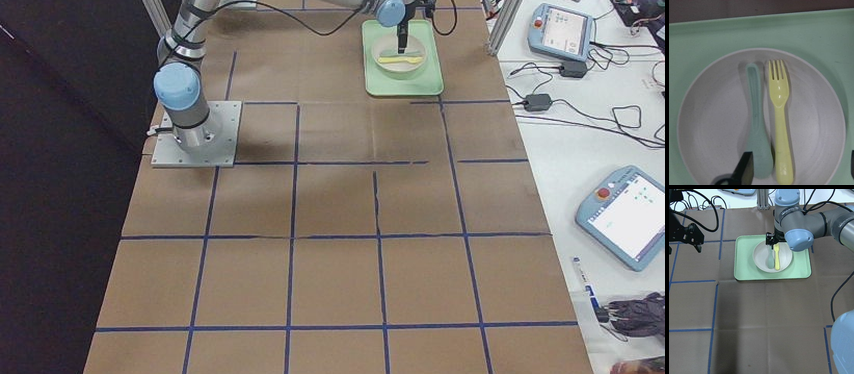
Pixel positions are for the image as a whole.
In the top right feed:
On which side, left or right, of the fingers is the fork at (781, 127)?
left
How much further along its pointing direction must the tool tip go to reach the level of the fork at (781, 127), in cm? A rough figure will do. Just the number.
7
